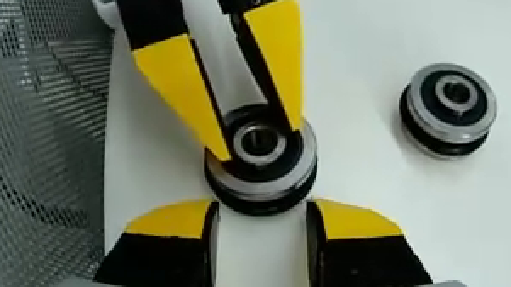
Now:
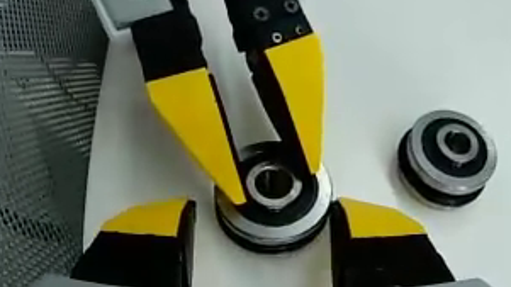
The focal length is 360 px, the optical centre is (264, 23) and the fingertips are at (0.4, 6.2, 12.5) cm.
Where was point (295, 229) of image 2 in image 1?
[282, 184]
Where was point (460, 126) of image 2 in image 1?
[459, 77]
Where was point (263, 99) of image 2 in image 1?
[249, 62]
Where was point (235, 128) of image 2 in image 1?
[220, 91]
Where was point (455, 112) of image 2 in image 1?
[453, 65]
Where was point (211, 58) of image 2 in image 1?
[195, 25]
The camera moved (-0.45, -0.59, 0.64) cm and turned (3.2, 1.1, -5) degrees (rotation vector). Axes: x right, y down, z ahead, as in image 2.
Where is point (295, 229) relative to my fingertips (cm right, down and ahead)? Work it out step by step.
Match in image 1: (282, 184)
Lens distortion: too large to triangulate
Estimated depth ≈ 10.6 cm
Right of the camera ≈ 1.0 cm
Down from the camera ≈ 6.9 cm
Offset = (right, down, depth) - fingertips = (1.0, 6.9, 10.6) - (0.4, 6.2, 12.5) = (0.6, 0.7, -1.9) cm
Between the fingers? yes
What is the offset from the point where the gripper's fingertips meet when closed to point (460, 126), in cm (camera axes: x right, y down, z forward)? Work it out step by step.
Match in image 1: (459, 77)
Lens distortion: too large to triangulate
Estimated depth ≈ 13.1 cm
Right of the camera ≈ 8.2 cm
Down from the camera ≈ 4.3 cm
Offset = (right, down, depth) - fingertips = (8.2, 4.3, 13.1) - (0.4, 6.2, 12.5) = (7.8, -1.9, 0.6) cm
Between the fingers? no
